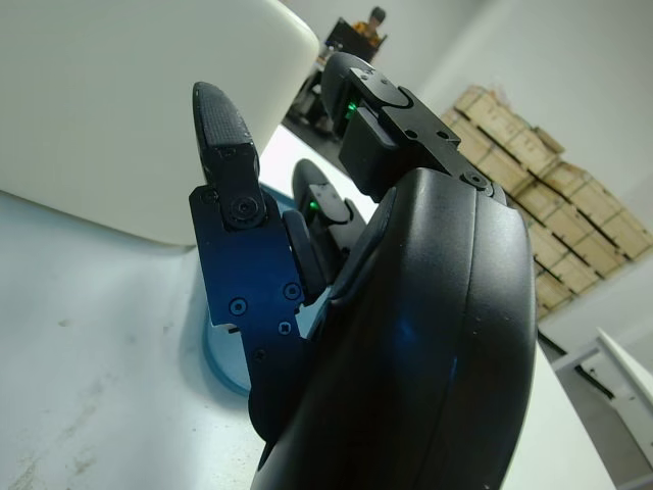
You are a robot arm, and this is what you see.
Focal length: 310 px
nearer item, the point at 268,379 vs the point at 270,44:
the point at 268,379
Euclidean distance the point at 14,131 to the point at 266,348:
186mm
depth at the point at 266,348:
71mm
